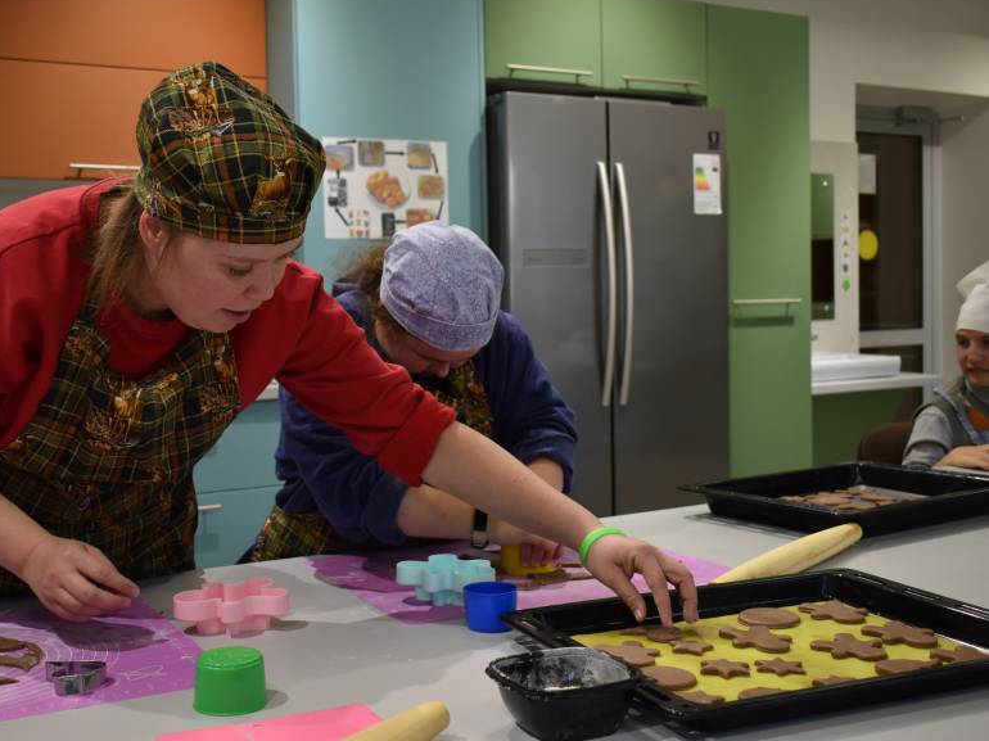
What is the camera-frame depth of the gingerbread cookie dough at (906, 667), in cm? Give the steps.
Edges: (875, 670), (937, 662)
True size parallel to the image plane: about 6.1 cm
Size in pixels = sqrt((937 - 875)^2 + (670 - 662)^2) = 63 px
Focal length: about 990 px
Depth = focal length * true size / size in pixels = 990 * 6.1 / 63 = 95.9 cm
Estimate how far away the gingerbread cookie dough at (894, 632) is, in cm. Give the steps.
Edges: (861, 628), (937, 638)
True size parallel to the image plane: about 8.2 cm
Size in pixels = sqrt((937 - 861)^2 + (638 - 628)^2) = 77 px
Depth = focal length * true size / size in pixels = 990 * 8.2 / 77 = 105.4 cm
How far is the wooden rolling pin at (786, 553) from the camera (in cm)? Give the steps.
Edges: (711, 582), (859, 526)
True size parallel to the image plane: about 21.8 cm
Size in pixels = sqrt((859 - 711)^2 + (582 - 526)^2) = 158 px
Depth = focal length * true size / size in pixels = 990 * 21.8 / 158 = 136.6 cm
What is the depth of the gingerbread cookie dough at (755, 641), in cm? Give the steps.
Edges: (719, 631), (791, 644)
True size parallel to the image plane: about 7.9 cm
Size in pixels = sqrt((791 - 719)^2 + (644 - 631)^2) = 73 px
Depth = focal length * true size / size in pixels = 990 * 7.9 / 73 = 107.1 cm
